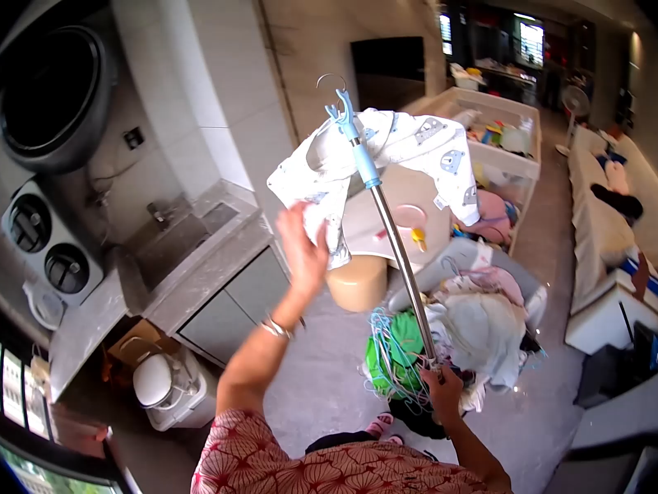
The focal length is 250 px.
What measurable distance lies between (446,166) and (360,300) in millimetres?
1120

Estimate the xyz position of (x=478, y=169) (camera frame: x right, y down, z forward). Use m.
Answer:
(1.160, -0.600, 1.659)

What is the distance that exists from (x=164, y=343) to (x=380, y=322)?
0.981m

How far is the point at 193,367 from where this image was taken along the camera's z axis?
40.95 inches

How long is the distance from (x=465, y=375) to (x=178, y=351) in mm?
1302

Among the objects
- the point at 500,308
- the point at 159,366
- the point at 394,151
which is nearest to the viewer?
the point at 394,151

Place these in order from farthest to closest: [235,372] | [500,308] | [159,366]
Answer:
1. [159,366]
2. [500,308]
3. [235,372]

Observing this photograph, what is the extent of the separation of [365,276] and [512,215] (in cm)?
106.4

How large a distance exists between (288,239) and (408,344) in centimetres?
60.7

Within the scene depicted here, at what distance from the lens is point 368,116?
37.5 centimetres

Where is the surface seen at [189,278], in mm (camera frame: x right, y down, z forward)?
(-574, 128, 924)

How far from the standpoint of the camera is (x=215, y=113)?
0.799 m

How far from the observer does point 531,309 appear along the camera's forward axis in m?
0.609

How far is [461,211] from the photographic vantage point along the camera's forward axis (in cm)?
43.0

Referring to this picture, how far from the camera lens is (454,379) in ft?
1.267

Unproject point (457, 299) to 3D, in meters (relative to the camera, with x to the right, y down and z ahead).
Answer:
(0.385, 0.157, 0.682)

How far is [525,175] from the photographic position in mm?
1465

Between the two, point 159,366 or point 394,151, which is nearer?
point 394,151

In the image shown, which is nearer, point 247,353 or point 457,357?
point 247,353

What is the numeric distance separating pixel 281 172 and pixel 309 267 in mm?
217

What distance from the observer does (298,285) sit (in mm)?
354

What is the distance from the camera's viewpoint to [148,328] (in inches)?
34.34
